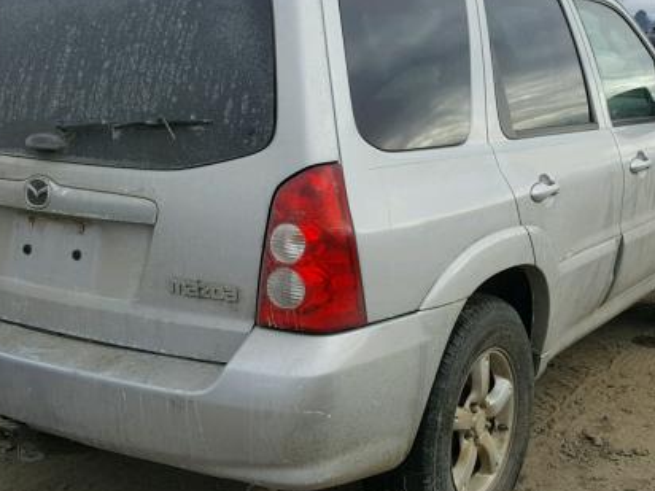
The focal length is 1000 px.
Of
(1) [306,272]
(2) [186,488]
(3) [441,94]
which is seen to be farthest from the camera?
(2) [186,488]

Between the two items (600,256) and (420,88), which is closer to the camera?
(420,88)

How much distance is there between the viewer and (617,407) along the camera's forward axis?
4.39m

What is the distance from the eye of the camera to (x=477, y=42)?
321 centimetres

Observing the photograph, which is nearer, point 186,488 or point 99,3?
point 99,3

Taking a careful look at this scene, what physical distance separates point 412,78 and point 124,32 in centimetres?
82

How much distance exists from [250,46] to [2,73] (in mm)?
848

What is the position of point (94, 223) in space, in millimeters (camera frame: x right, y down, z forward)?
(-635, -61, 2724)

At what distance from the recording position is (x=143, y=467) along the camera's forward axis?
146 inches

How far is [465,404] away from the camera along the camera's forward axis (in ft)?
10.1

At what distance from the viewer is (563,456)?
389cm

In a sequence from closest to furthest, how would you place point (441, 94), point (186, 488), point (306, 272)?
1. point (306, 272)
2. point (441, 94)
3. point (186, 488)

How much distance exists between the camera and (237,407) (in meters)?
2.45

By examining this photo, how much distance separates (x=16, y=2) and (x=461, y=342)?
66.3 inches

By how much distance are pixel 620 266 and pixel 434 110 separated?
1.50 m

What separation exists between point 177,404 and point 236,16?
1014 millimetres

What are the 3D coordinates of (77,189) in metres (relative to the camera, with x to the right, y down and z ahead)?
(-0.68, -0.15, 2.72)

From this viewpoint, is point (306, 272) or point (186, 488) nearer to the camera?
point (306, 272)

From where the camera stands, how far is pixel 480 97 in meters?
3.16

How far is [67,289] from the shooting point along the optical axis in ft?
9.08

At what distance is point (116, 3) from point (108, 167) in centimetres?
49

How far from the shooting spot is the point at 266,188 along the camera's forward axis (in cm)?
250

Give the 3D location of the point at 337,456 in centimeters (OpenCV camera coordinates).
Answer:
(3, 53, 253)
